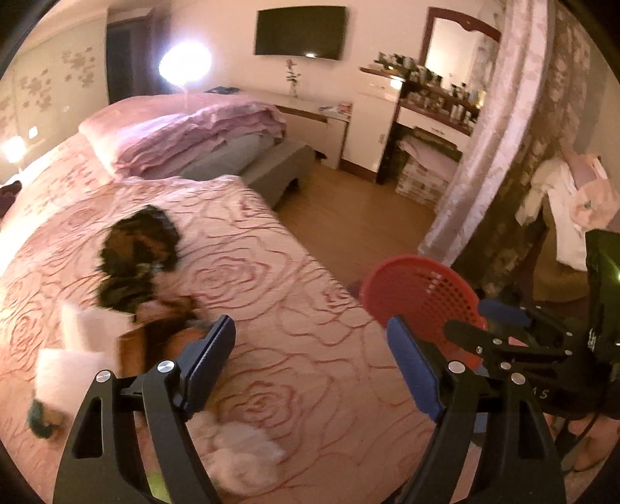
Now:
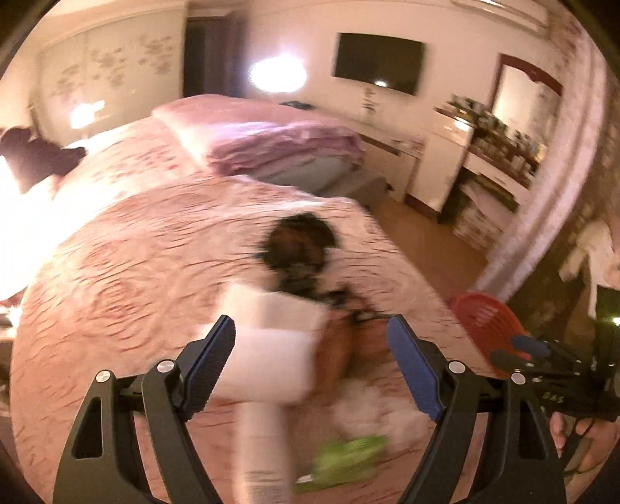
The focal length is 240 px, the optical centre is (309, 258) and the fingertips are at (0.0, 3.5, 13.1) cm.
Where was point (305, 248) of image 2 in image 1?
[147, 247]
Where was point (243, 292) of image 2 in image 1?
[67, 313]
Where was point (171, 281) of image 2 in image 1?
[52, 307]
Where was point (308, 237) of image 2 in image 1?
[145, 234]
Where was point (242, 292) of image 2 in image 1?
[67, 313]
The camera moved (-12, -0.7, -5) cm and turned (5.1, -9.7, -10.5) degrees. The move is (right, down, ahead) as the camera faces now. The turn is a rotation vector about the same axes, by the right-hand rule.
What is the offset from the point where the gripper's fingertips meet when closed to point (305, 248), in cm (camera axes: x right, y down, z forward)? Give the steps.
Match in image 1: (147, 247)
Lens distortion: too large to triangulate
Depth ≈ 27.7 cm
Right of the camera = (x - centre x) × depth / focal length = (305 - 309) × 27.7 / 240 = -0.5 cm
Down from the camera = (y - centre y) × depth / focal length = (248 - 258) × 27.7 / 240 = -1.2 cm
Offset = (right, down, depth) - fingertips = (-0.5, -1.2, 27.7) - (0.0, 3.5, 13.1) = (-0.5, -4.7, 14.6) cm
Is that point where the fingertips would close? no
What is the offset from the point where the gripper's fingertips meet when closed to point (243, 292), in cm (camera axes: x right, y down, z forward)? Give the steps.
Match in image 1: (67, 313)
Lens distortion: too large to triangulate
Depth ≈ 18.5 cm
Right of the camera ≈ -5.3 cm
Down from the camera ≈ 2.8 cm
Offset = (right, down, depth) - fingertips = (-5.3, 2.8, 18.5) - (0.0, 3.5, 13.1) = (-5.3, -0.7, 5.4) cm
Is that point where the fingertips would close? no
